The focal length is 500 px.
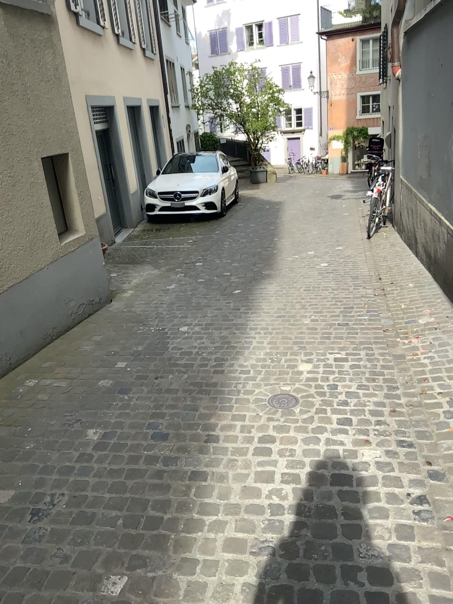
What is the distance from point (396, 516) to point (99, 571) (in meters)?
1.18

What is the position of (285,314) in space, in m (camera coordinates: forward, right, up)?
(4.38, 0.52, -0.16)

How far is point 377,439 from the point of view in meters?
2.53

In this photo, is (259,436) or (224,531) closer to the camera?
(224,531)

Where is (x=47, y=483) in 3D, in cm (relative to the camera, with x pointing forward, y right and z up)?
(236, -84, -88)

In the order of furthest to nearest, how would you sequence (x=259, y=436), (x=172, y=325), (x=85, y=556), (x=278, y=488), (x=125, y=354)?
(x=172, y=325)
(x=125, y=354)
(x=259, y=436)
(x=278, y=488)
(x=85, y=556)

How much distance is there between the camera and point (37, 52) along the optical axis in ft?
13.6

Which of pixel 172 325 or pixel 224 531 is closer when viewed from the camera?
pixel 224 531

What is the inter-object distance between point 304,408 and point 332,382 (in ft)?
1.18

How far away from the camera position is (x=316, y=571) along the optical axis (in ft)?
5.94

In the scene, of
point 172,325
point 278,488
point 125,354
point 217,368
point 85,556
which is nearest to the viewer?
point 85,556

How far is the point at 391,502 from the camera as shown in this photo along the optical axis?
2.10 m

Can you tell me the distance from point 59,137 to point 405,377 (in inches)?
140

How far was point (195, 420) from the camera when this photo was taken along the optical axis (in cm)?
282

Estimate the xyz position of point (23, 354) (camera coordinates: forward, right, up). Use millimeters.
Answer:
(3879, -1559, -452)

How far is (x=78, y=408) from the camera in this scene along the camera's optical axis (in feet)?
9.92

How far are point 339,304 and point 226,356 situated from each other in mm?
1361

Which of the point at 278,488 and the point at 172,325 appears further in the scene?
the point at 172,325

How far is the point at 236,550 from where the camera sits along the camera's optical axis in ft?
6.32

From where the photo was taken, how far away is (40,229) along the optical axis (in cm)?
409

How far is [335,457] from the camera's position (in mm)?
2408

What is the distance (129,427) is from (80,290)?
7.54 feet

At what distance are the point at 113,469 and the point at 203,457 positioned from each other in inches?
17.2
